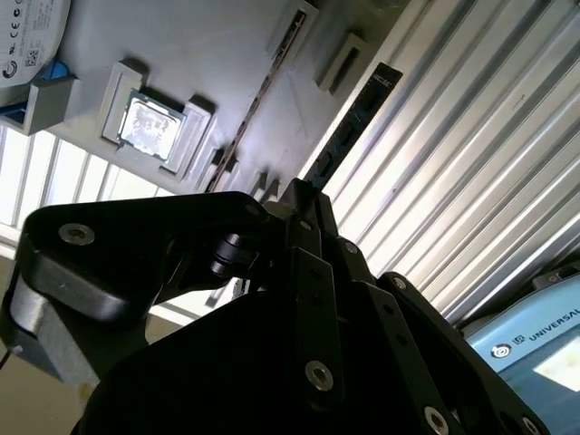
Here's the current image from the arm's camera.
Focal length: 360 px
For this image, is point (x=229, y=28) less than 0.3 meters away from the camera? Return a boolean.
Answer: true
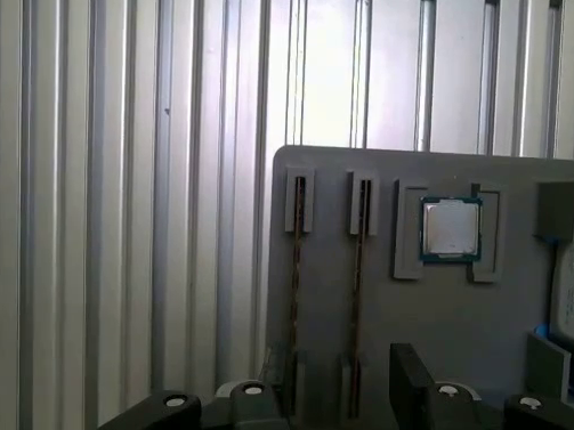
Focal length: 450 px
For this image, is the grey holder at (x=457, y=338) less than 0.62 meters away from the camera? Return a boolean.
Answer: true
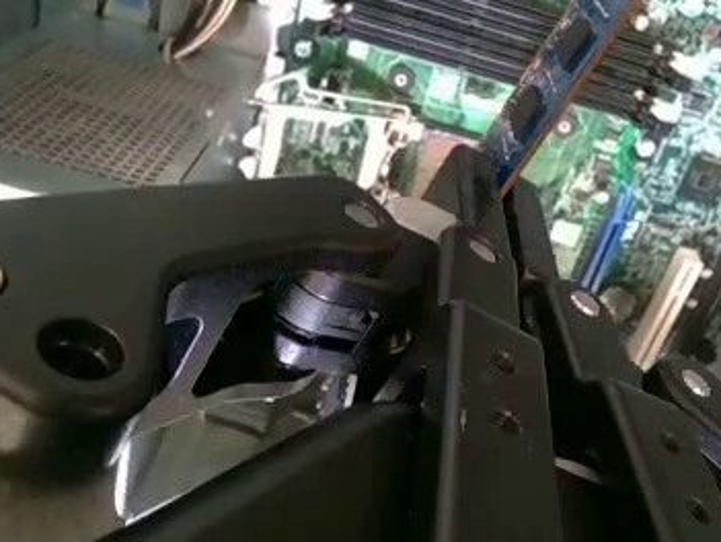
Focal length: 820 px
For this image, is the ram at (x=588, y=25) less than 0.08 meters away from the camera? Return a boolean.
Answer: false
